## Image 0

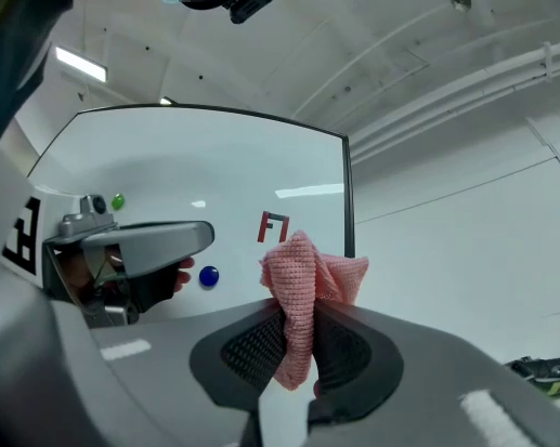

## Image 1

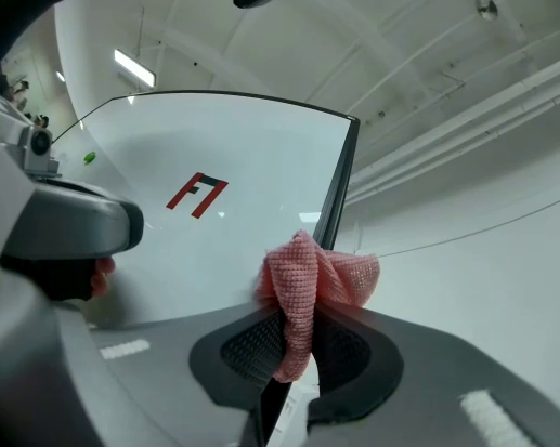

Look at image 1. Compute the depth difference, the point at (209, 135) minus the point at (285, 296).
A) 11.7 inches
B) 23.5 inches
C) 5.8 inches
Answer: C
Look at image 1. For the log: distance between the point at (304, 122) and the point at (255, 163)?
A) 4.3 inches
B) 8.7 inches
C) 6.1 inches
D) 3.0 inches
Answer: C
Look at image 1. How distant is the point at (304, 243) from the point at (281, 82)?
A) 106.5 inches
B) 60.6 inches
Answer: A
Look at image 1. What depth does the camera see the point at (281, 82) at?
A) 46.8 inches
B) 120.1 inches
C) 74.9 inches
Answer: C
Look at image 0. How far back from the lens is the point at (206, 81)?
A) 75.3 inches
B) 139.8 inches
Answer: A
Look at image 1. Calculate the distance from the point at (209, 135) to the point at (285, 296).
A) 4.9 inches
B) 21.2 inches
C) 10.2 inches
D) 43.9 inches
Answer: C
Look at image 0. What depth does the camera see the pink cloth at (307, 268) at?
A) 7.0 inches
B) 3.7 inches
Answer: B
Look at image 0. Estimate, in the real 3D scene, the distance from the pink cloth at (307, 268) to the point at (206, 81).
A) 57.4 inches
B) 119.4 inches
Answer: B
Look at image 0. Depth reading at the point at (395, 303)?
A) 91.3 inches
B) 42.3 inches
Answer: B
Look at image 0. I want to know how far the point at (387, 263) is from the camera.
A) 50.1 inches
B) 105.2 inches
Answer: A
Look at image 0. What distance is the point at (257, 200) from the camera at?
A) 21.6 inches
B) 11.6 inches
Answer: B
